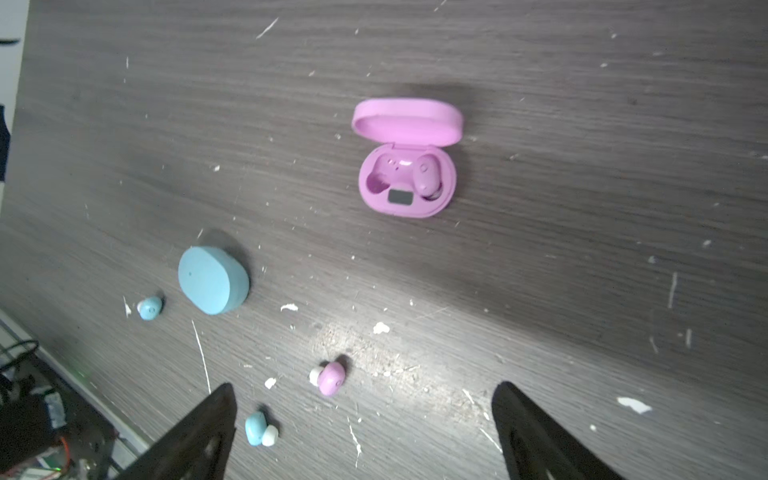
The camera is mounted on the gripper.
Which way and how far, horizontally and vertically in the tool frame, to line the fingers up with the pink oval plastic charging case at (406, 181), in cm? 2.1 cm right, then 4.6 cm up.
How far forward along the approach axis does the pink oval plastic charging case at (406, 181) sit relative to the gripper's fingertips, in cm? About 9.9 cm.
